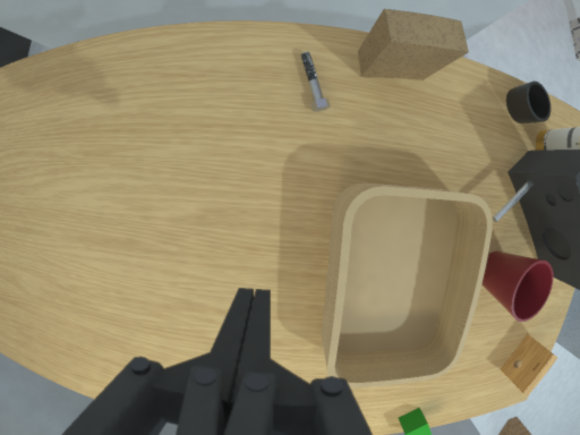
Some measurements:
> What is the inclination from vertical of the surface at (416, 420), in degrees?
1
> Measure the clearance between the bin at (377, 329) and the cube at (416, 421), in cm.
12
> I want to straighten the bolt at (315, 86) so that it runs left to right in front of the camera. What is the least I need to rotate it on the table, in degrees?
75
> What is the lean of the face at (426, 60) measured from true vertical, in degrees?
0
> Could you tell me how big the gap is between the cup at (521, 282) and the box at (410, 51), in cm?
21
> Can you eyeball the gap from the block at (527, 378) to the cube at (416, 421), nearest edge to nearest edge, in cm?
14
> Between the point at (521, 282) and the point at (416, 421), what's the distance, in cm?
24
